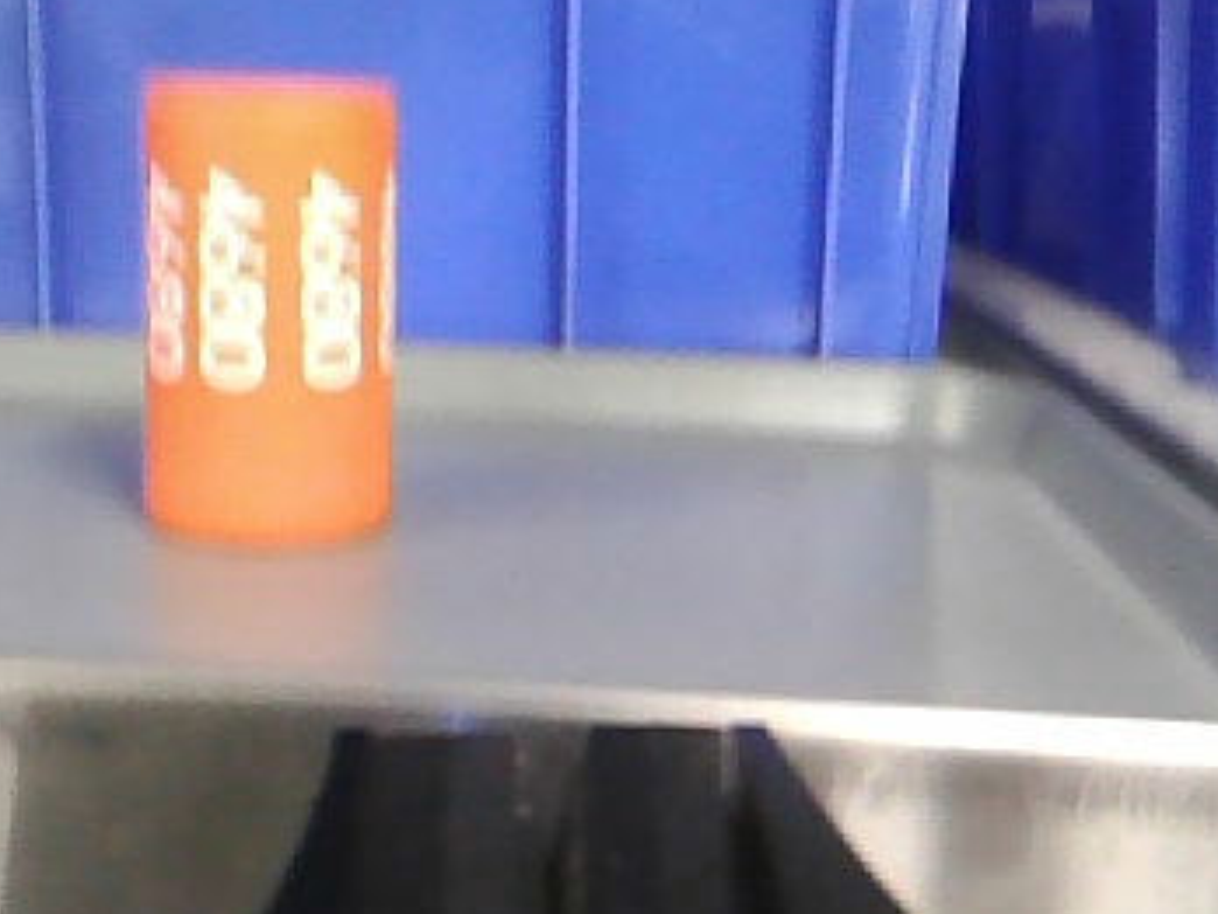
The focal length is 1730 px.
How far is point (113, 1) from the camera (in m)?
0.441
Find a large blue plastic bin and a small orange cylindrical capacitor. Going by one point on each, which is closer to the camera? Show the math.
Large blue plastic bin: at (323, 15), depth ≈ 44.0 cm
Small orange cylindrical capacitor: at (271, 309), depth ≈ 30.1 cm
Depths: 30.1 < 44.0
Answer: small orange cylindrical capacitor
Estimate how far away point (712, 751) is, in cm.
10.6
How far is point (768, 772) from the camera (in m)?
0.105
